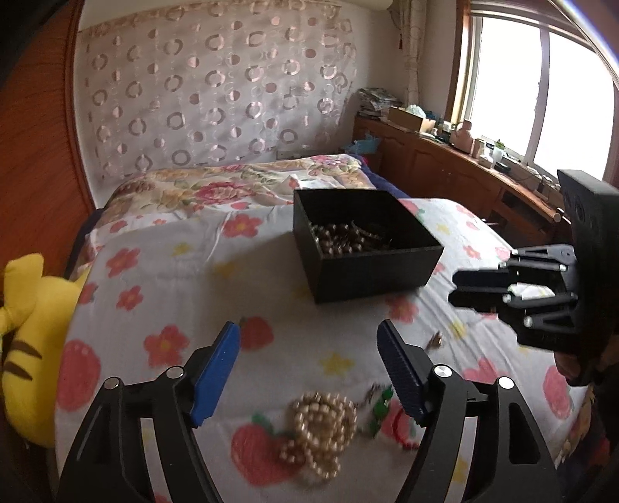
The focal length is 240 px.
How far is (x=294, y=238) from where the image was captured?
0.959 ft

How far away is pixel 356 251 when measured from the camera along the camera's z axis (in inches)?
9.63

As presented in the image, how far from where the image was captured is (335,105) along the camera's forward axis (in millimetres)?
1780

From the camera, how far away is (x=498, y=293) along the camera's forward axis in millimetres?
131

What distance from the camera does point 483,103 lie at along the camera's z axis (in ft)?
3.898

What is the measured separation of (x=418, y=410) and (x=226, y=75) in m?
2.041

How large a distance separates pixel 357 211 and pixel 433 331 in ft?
0.577

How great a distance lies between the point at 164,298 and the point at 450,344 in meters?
0.283

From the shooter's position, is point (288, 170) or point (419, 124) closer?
point (288, 170)

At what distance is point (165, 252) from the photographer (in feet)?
0.836

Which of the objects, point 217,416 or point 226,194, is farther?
point 226,194

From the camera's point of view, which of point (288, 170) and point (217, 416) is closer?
point (217, 416)

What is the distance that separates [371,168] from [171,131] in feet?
5.408

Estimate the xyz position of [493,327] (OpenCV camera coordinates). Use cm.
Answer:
(20.9, 7.2, 20.4)

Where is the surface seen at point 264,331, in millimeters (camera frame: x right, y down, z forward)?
(-37, 57, 191)

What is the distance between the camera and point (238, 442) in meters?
0.120

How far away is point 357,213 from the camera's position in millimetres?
301

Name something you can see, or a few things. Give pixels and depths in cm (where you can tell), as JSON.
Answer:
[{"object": "black open box", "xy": [368, 248]}, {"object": "yellow striped plush toy", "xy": [27, 341]}, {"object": "folded floral quilt", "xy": [242, 190], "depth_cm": 98.7}, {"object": "cluttered wooden cabinet", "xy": [464, 163], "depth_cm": 112.8}]
